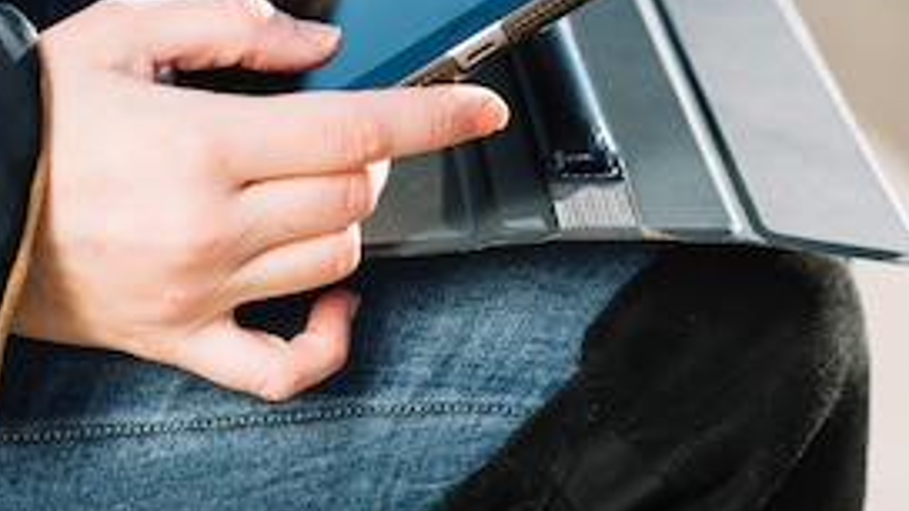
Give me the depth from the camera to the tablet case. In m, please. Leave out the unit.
1.175
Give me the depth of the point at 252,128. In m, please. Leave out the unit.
1.059
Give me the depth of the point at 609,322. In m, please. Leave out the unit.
1.118
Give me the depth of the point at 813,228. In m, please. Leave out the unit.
1.111
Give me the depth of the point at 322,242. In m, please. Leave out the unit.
1.076
